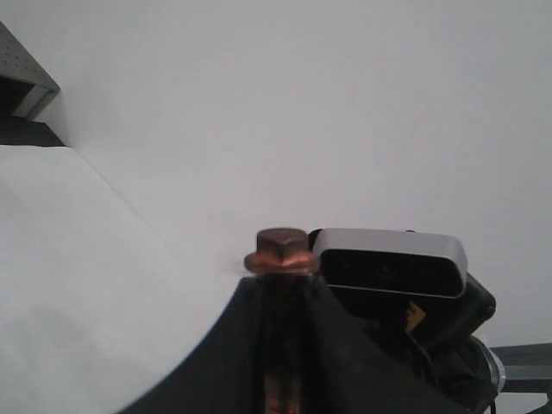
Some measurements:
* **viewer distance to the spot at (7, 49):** 70.1 centimeters
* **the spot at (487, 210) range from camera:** 67.4 centimeters
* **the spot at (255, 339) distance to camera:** 8.6 centimeters
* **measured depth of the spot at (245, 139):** 71.5 centimeters
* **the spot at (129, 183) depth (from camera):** 75.2 centimeters
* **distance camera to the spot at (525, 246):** 67.2 centimeters
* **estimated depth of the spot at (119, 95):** 73.9 centimeters
